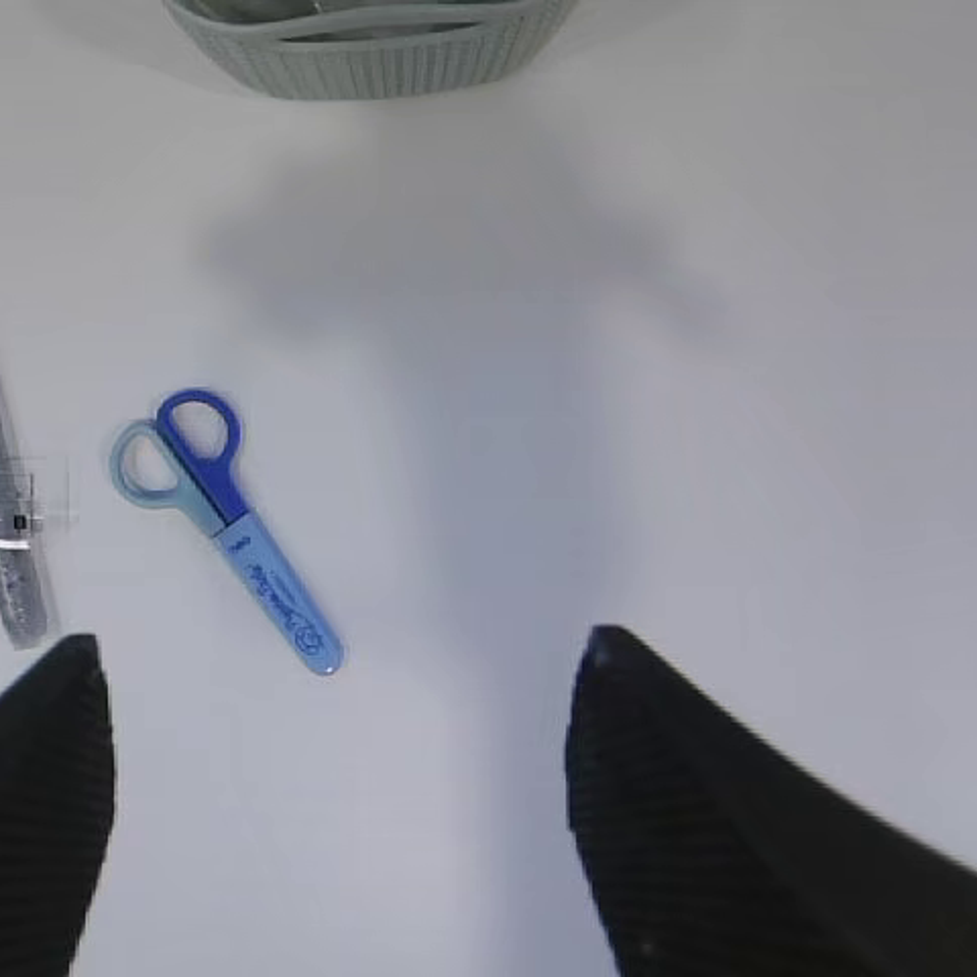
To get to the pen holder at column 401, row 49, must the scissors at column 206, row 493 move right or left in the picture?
Right
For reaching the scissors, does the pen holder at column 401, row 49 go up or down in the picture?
Down
